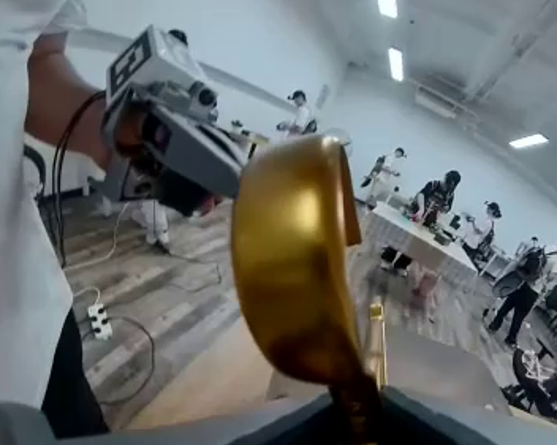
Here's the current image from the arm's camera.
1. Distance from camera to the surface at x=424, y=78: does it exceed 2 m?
Yes
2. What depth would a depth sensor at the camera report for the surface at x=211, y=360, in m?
0.44 m
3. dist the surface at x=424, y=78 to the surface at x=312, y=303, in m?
5.55 m
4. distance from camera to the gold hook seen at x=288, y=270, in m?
0.08 m
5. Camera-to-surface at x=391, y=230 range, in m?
2.06 m
